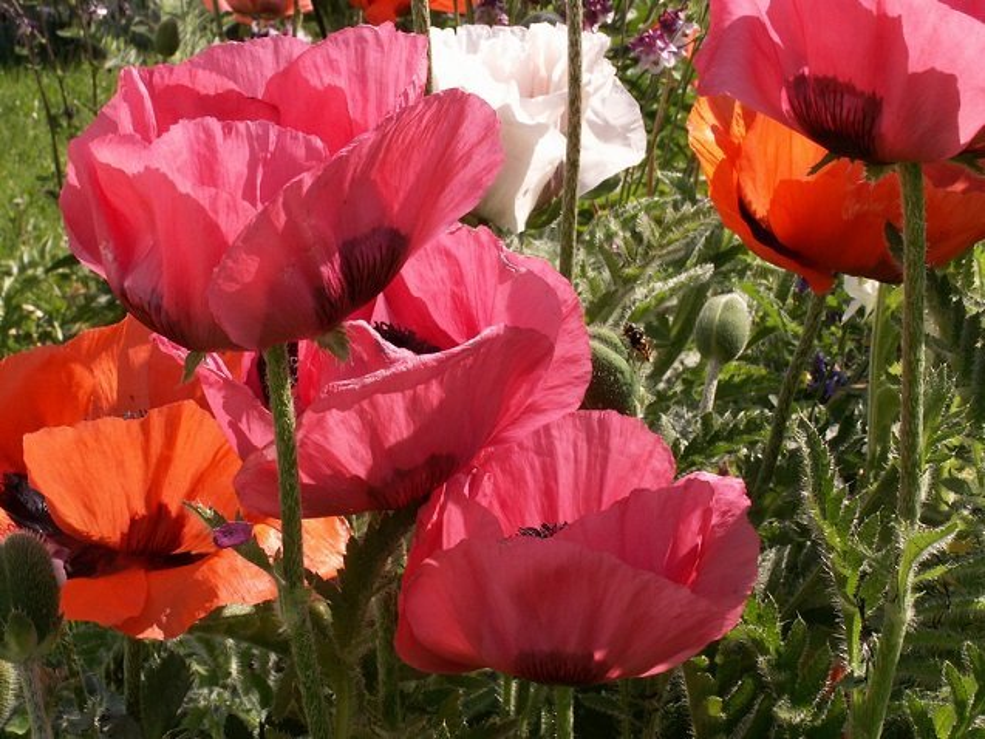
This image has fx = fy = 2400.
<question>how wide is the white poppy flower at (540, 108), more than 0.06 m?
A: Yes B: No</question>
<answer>A</answer>
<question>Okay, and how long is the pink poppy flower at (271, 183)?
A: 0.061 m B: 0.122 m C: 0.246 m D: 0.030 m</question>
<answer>B</answer>
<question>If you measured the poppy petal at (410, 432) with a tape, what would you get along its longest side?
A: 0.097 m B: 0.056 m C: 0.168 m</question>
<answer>A</answer>
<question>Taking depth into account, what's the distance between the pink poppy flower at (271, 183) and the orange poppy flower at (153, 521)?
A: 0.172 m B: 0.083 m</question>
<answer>A</answer>
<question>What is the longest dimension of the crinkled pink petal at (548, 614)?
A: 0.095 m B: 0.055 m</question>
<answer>A</answer>
